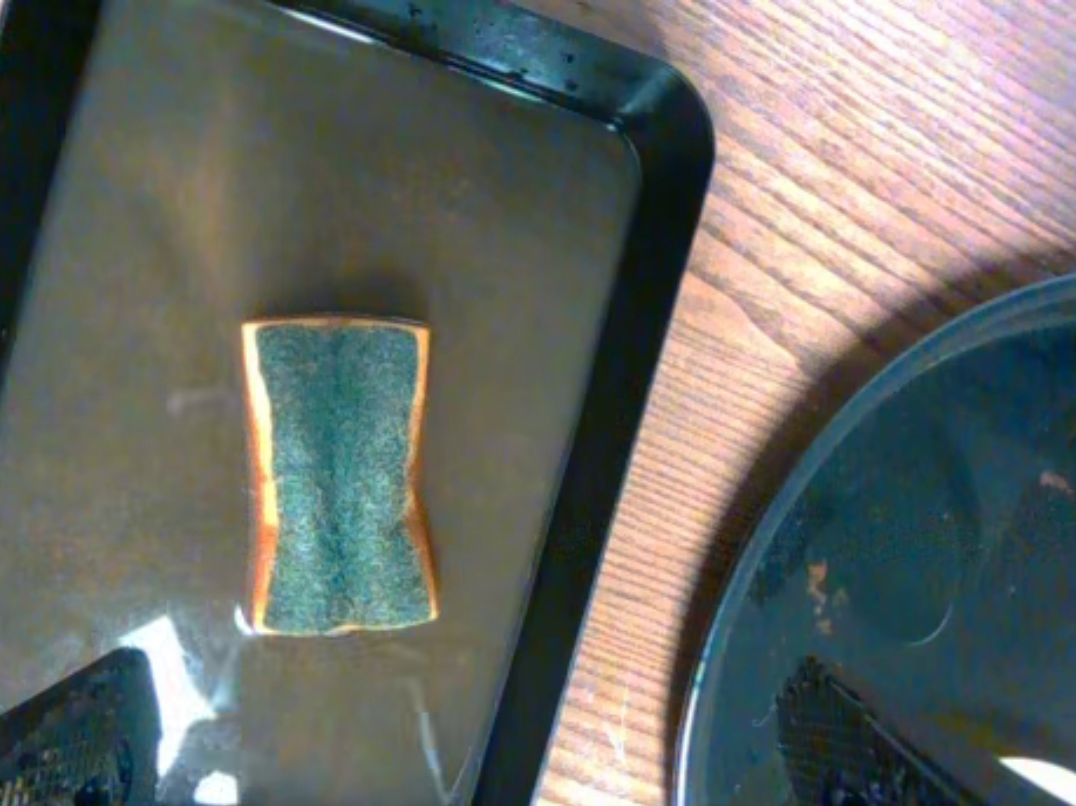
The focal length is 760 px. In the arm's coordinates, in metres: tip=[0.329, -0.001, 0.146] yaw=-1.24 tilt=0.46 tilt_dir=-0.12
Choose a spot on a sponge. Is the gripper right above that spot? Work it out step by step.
Sponge: pixel (341, 476)
Spot straight below the gripper: (370, 514)
Error right in the picture ≈ -0.009 m
Error up in the picture ≈ 0.011 m
Picture right, in the arm's axes = (cos(yaw), sin(yaw)) = (cos(-1.24), sin(-1.24)) = (0.325, -0.946)
Picture up, in the arm's axes = (-sin(yaw), cos(yaw)) = (0.946, 0.325)
Move = error right × picture right + error up × picture up = -0.009 × (0.325, -0.946) + 0.011 × (0.946, 0.325) = (0.007, 0.012) m
Target = tip + move = (0.329, -0.001) + (0.007, 0.012) = (0.336, 0.011) m
Length of the move = √(0.007² + 0.012²) = 0.014 m
Lined up (within 0.02 m)? 0.014 < 0.02, so yes
